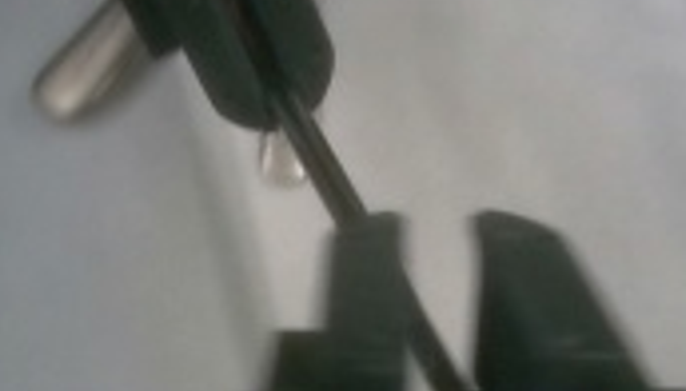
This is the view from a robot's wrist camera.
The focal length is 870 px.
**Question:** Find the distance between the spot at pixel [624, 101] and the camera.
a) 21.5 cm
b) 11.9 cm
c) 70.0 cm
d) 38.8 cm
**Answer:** a)

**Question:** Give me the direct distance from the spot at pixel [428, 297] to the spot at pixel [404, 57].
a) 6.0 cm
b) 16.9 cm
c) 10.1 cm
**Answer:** a)

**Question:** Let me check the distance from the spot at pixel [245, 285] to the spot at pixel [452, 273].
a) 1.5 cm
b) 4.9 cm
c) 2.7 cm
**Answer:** b)

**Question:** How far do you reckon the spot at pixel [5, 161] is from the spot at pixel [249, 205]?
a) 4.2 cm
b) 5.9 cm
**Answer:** b)

